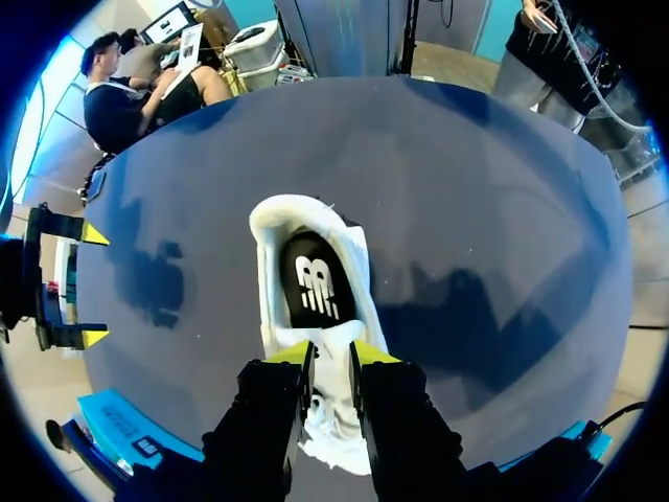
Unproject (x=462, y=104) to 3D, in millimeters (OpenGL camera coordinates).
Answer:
(200, 233, -237)

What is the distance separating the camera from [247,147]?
0.890ft

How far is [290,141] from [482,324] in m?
0.328

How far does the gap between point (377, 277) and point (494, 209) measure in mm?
172

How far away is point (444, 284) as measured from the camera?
214 millimetres

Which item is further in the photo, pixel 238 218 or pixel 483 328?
pixel 238 218

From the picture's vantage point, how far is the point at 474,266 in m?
0.211

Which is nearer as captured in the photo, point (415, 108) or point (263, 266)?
point (263, 266)

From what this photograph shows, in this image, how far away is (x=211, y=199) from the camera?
268mm

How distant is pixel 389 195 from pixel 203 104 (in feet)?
3.900

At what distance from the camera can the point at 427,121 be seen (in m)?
0.240

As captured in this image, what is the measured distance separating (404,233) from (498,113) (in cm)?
28.6

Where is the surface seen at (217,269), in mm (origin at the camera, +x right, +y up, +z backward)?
(-145, -17, -252)

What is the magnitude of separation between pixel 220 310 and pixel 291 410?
218 millimetres

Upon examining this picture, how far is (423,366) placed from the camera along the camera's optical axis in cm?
20.5

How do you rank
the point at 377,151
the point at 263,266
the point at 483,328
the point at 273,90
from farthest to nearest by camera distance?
the point at 273,90, the point at 377,151, the point at 483,328, the point at 263,266

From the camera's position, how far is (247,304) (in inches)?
9.46

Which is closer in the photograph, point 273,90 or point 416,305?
point 416,305

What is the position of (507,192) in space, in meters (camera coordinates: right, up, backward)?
(0.228, 0.082, -0.214)

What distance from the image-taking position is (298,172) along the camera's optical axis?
253mm

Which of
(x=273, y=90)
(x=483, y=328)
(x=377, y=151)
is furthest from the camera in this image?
(x=273, y=90)

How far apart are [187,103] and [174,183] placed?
2.890ft

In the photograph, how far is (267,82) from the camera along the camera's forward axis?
3.724ft
